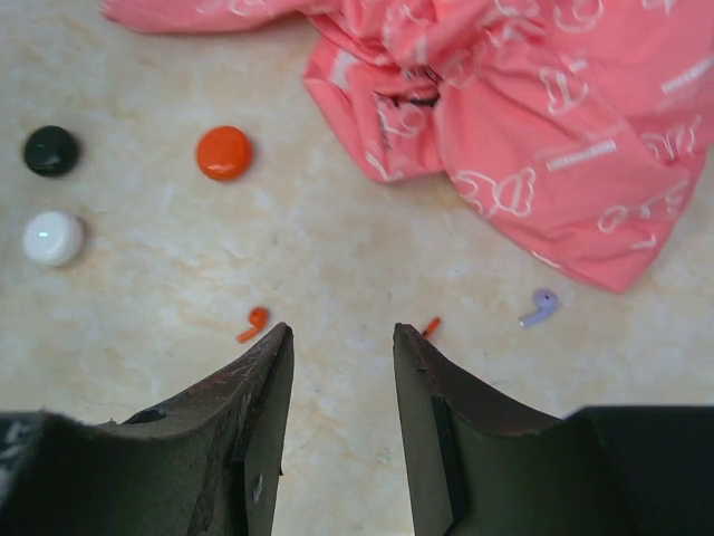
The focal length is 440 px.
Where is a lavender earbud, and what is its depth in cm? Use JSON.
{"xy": [547, 302], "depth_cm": 32.1}
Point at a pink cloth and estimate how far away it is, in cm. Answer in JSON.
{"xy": [563, 112], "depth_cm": 27.3}
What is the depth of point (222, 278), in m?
0.363
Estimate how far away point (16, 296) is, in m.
0.383
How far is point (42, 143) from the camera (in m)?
0.393
